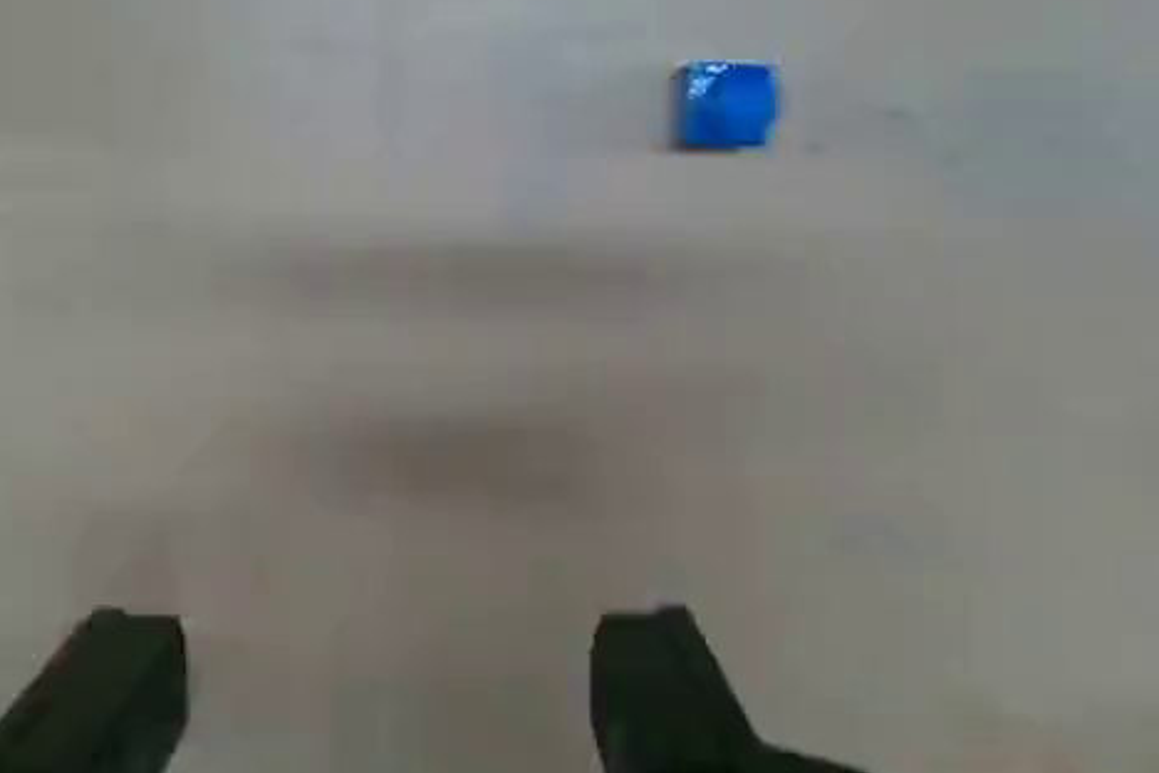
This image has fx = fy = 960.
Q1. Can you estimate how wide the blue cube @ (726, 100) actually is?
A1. It measures about 1.6 inches.

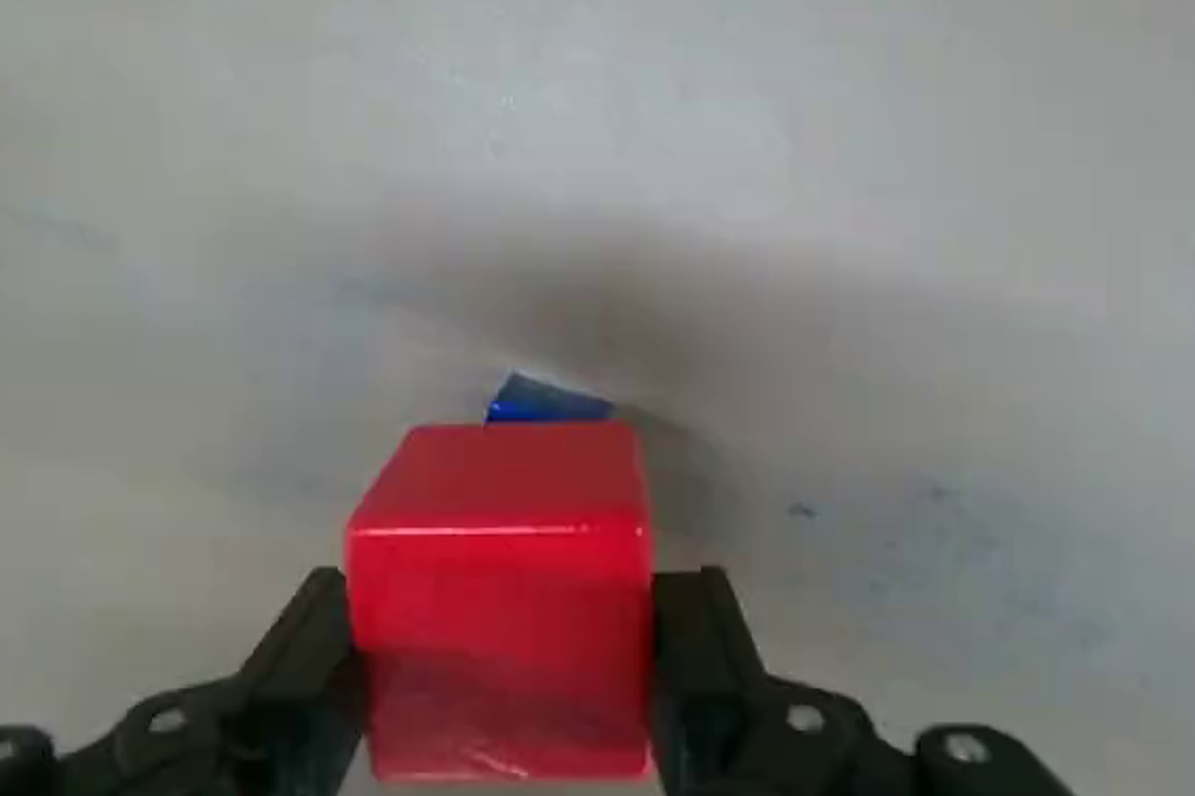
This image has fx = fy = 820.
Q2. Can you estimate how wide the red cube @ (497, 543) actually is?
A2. It measures about 1.7 inches.

